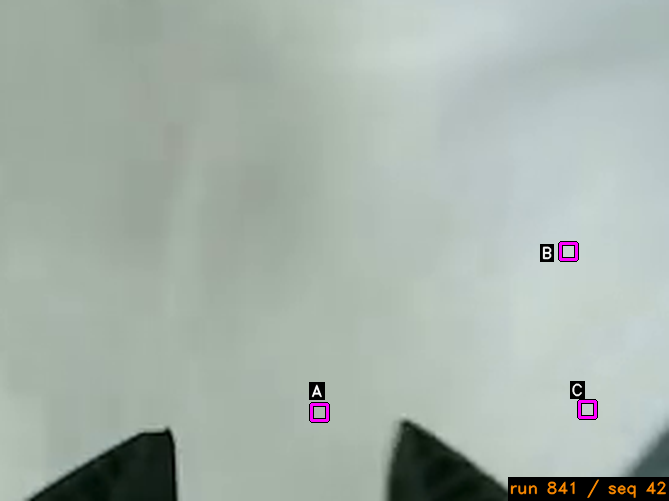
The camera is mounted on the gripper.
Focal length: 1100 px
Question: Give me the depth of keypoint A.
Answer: 0.178 m

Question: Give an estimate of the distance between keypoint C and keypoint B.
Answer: 0.025 m

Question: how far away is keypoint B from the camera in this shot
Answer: 0.172 m

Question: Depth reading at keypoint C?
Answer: 0.175 m

